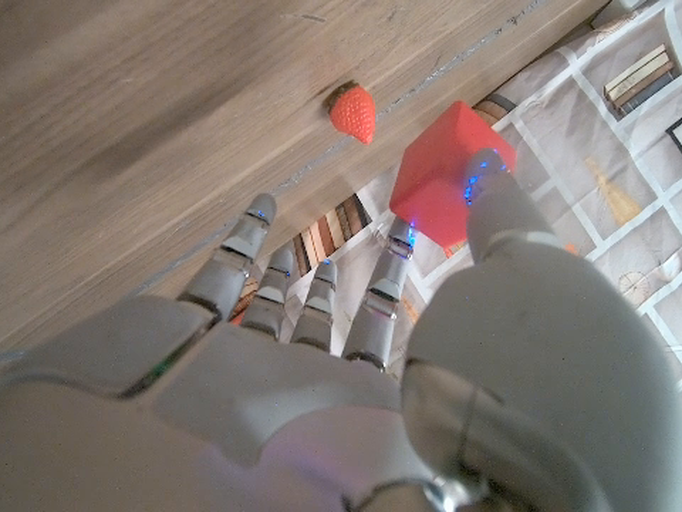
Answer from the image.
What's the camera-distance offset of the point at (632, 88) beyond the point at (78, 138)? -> Roughly 464 mm.
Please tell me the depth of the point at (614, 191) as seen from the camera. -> The point at (614, 191) sits about 629 mm away.
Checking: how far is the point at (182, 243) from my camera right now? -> The point at (182, 243) sits about 356 mm away.
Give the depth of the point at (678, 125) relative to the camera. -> Roughly 636 mm.
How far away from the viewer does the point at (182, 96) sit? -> Somewhere near 193 mm.
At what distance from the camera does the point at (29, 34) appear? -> Roughly 127 mm from the viewpoint.
